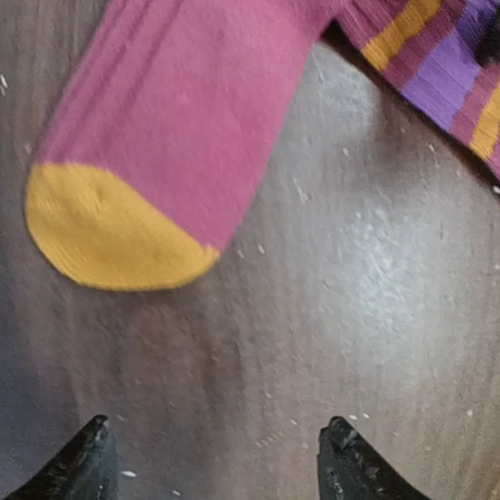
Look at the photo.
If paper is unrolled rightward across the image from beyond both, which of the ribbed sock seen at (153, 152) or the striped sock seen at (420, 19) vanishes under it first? the ribbed sock
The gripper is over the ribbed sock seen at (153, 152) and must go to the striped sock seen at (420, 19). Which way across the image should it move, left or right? right
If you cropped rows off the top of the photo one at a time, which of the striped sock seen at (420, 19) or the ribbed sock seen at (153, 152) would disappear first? the striped sock
